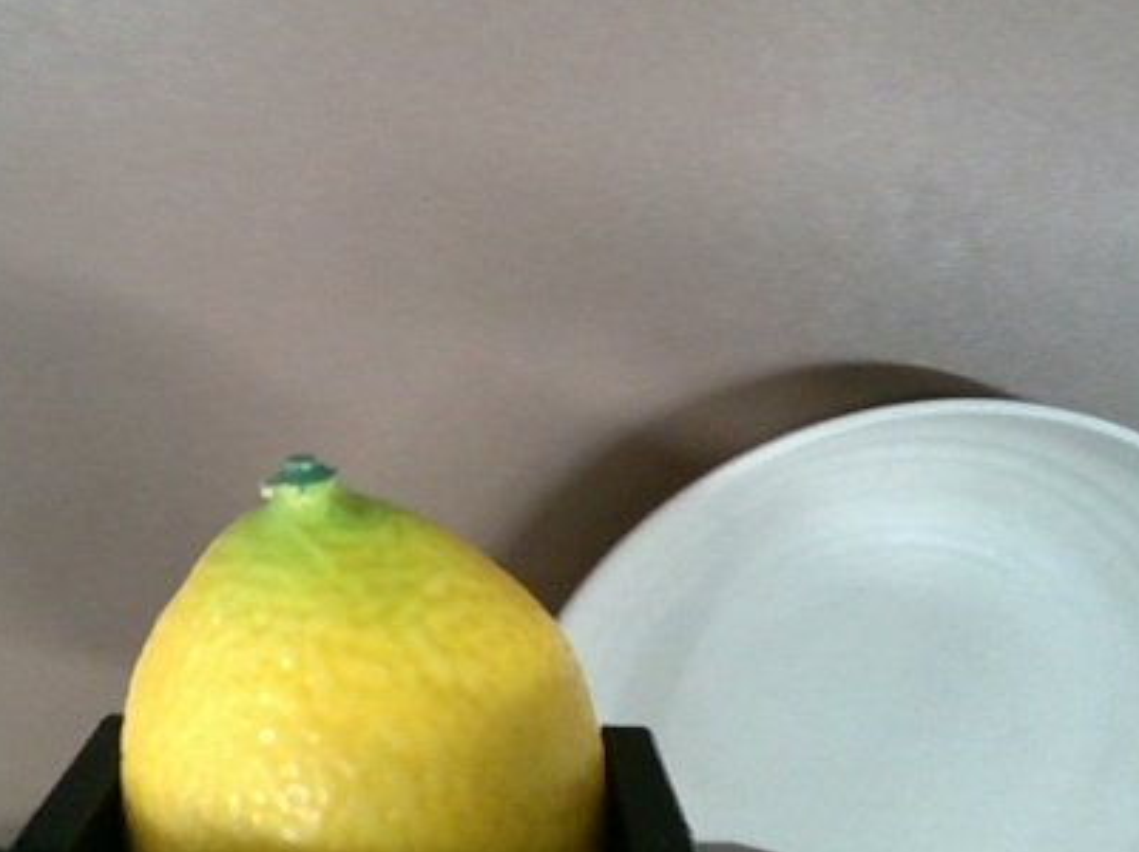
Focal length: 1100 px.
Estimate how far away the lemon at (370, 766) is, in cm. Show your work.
Actual size ≈ 6.2 cm
Edges: (123, 766), (603, 766)
Apparent size = 603 - 123 = 480 px
Distance from the camera = focal length · actual size / apparent size = 1100 · 6.2 / 480 = 14.2 cm
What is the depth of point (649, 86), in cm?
23.9
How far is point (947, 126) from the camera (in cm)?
24.3
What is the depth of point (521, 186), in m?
0.243
